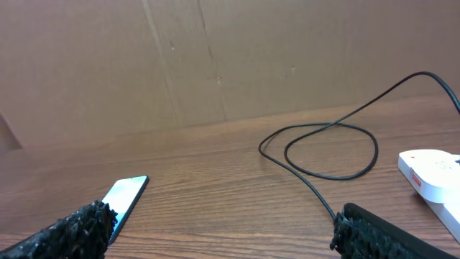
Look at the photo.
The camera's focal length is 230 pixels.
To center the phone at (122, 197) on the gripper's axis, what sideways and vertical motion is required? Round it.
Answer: It's 19 cm to the left and 22 cm down.
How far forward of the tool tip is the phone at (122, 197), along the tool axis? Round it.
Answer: Estimated 26 cm.
